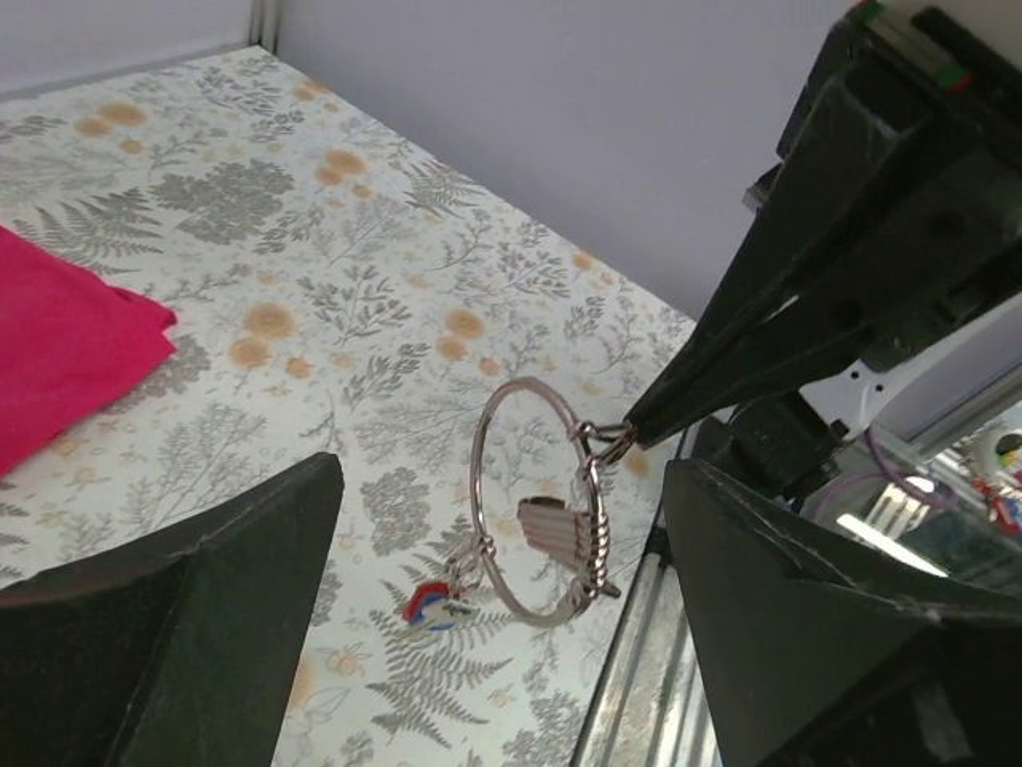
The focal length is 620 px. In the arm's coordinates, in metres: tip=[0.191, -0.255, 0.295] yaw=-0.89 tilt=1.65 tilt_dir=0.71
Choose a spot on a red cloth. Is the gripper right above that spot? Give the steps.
Red cloth: pixel (80, 339)
Going straight down, the gripper lands at: (314, 766)
Gap right in the image ~ -0.215 m
Gap up in the image ~ 0.232 m
Image right, in the arm's axes = (cos(yaw), sin(yaw)) = (cos(-0.89), sin(-0.89)) = (0.629, -0.777)
Image up, in the arm's axes = (-sin(yaw), cos(yaw)) = (0.777, 0.629)
Move = gap right * image right + gap up * image up = -0.215 * (0.629, -0.777) + 0.232 * (0.777, 0.629) = (0.045, 0.313) m
Target = tip + move = (0.191, -0.255) + (0.045, 0.313) = (0.236, 0.058) m
Length of the move = sqrt(0.045**2 + 0.313**2) = 0.316 m
Lined up (within 0.02 m)? 0.316 >= 0.02, so no
